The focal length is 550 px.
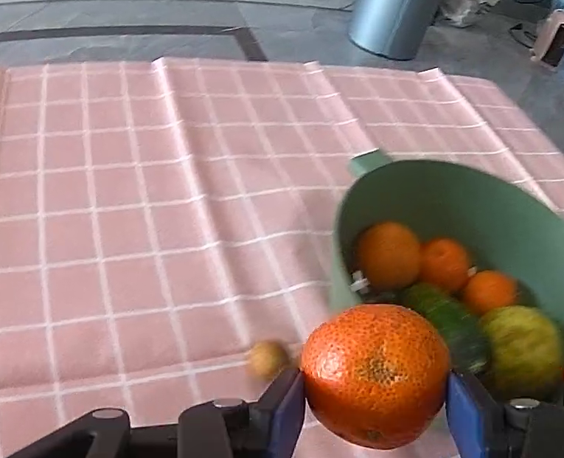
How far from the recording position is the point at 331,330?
14.8 centimetres

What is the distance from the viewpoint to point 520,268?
380mm

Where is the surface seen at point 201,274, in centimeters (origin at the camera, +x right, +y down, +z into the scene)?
(-5.3, 3.0, 35.8)

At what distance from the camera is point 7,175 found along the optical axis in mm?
381

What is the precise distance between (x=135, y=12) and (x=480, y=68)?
117.3 cm

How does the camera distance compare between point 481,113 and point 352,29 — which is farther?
point 352,29

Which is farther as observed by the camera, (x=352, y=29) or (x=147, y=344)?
(x=352, y=29)

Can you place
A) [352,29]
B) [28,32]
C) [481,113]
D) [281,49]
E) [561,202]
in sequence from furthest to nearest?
[352,29] → [281,49] → [28,32] → [481,113] → [561,202]

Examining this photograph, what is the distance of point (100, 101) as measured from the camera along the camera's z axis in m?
0.469

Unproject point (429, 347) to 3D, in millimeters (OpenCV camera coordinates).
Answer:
(39, 32, 140)

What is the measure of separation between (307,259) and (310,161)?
0.119m

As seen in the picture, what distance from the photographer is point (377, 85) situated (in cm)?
60.2

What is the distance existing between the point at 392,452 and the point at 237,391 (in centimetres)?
9.6

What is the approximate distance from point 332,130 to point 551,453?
456mm

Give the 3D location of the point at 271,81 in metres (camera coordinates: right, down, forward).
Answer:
(-0.014, -0.152, 0.553)

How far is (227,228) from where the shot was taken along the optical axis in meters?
0.393

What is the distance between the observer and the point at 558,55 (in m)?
1.928

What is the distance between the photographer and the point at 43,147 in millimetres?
411

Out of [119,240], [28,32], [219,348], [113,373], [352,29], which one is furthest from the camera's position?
[352,29]

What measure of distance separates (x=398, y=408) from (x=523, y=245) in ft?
0.944

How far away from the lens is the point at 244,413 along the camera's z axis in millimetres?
107

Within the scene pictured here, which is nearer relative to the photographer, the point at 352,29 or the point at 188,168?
the point at 188,168

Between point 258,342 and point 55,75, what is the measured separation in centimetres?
34.3
